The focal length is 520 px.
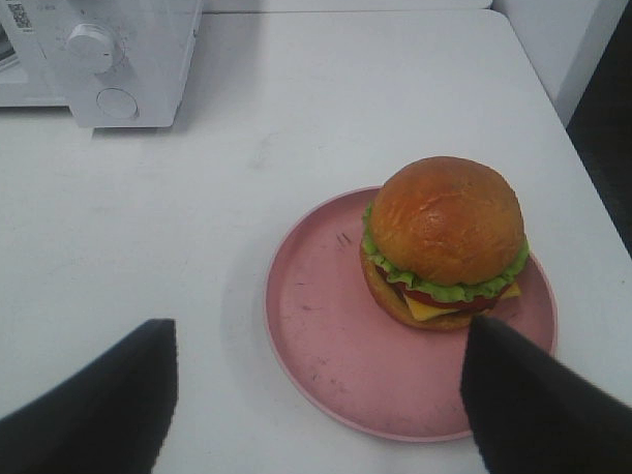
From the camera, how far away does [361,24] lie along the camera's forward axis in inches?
26.02

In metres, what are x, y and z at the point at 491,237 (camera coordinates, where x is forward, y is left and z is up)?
(0.328, -0.112, 0.000)

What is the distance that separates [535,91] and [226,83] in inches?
13.67

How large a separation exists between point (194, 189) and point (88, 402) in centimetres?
41.5

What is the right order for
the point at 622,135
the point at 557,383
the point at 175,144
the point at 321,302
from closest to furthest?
the point at 557,383 < the point at 321,302 < the point at 175,144 < the point at 622,135

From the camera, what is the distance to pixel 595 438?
0.072m

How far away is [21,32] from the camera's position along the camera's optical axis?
431 millimetres

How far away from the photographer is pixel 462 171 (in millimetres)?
344

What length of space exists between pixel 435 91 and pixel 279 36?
0.213m

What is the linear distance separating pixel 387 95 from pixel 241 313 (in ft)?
1.005

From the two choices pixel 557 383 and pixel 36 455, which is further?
pixel 557 383

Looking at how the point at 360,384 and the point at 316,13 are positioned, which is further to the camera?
the point at 316,13

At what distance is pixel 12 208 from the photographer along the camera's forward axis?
471 mm

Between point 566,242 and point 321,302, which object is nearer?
point 321,302

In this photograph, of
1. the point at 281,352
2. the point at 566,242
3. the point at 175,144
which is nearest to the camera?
the point at 281,352

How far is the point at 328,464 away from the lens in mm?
334

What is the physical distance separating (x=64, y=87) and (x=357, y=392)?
0.372 metres

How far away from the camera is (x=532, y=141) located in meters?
0.523

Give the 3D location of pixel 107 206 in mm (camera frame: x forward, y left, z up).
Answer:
(472, 189, 28)

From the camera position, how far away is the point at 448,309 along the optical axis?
13.60 inches

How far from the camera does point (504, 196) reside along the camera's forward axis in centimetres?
34.0

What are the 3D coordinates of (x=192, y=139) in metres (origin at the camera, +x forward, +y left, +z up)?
(0.526, 0.126, 0.100)

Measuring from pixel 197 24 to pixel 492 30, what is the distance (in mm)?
370
